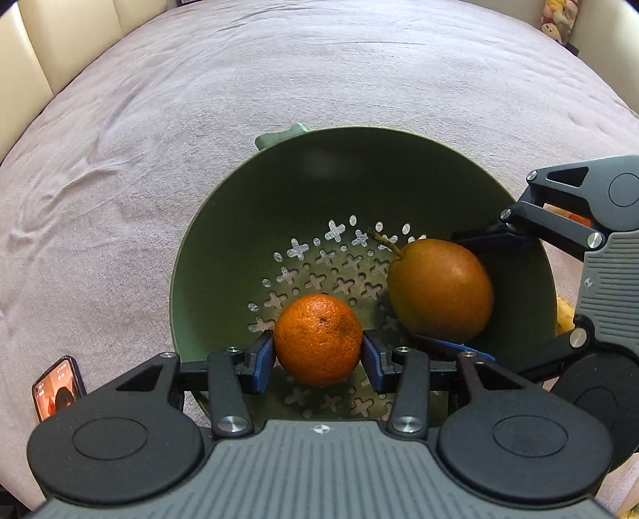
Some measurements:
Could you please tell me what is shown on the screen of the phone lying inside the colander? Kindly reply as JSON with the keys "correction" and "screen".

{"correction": "The phone is not inside the colander; it is lying on the fabric to the left of it.", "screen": "a mostly orange picture with a dark shape"}

Is the pink bedspread at (200, 120) at a shallower depth than the surface at (286, 288)?

No

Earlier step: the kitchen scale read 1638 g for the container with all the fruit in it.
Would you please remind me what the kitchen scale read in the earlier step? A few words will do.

It read 1638 g

Find how much deeper the surface at (501, 298) is than the surface at (565, 195) in this image. Give it in inches. Just the number.

2

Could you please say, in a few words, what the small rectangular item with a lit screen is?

A mobile phone

Is the green colander at (280, 192) farther from the camera than the mandarin at (318, 339)?

Yes

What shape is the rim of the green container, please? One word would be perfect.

Round

